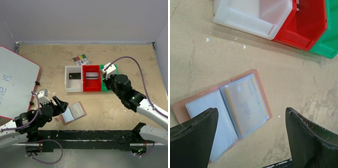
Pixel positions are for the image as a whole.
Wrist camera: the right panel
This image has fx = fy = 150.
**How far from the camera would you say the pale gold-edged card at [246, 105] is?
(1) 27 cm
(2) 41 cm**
1

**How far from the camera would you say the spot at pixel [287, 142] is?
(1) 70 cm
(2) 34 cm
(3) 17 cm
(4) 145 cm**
2

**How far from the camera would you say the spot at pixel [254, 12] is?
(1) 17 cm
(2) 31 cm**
2

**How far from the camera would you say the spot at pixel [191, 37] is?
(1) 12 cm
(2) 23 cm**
2

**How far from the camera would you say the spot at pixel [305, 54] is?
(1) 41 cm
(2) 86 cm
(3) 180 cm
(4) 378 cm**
1

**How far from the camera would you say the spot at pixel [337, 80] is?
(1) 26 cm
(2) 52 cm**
2

